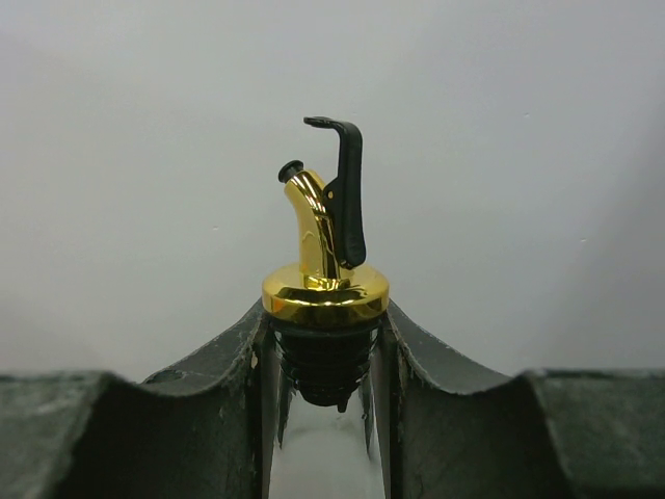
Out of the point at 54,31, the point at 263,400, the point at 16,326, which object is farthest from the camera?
the point at 16,326

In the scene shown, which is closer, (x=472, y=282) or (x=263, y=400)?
(x=263, y=400)

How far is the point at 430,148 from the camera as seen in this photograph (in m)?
0.328

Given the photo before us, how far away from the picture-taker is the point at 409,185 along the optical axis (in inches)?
13.11

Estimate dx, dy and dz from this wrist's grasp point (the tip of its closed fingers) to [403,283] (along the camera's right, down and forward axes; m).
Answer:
(0.064, 0.010, 0.198)

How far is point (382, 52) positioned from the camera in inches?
12.33

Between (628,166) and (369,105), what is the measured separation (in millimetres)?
224

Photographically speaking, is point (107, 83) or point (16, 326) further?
point (16, 326)

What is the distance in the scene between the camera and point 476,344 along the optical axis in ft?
1.178

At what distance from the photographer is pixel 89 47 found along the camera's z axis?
306mm

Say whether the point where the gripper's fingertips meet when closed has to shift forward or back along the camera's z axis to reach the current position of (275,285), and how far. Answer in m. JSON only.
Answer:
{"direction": "back", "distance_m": 0.041}

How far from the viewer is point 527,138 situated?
1.082ft

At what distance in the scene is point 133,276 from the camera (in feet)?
1.106

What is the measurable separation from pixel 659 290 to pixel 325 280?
15.17 inches

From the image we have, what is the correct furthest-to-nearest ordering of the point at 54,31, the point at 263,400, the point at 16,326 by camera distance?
the point at 16,326, the point at 54,31, the point at 263,400

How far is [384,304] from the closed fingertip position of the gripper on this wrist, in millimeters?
42

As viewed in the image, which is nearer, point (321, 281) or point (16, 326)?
point (321, 281)

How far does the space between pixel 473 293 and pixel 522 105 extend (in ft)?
0.523

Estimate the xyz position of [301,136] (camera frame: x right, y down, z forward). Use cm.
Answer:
(-2.3, -9.0, 32.3)

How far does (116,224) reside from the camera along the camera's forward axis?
0.330m

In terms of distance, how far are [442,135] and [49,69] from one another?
30.9cm

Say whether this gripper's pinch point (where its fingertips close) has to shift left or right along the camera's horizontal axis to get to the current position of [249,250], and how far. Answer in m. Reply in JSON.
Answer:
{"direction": "left", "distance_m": 0.065}

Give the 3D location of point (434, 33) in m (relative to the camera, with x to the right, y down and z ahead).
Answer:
(0.080, -0.167, 0.311)

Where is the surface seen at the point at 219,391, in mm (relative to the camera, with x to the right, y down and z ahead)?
(-18, 23, 65)

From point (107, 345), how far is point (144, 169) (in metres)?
0.154

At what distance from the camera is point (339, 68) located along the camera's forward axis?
31.5cm

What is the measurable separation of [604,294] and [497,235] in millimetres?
114
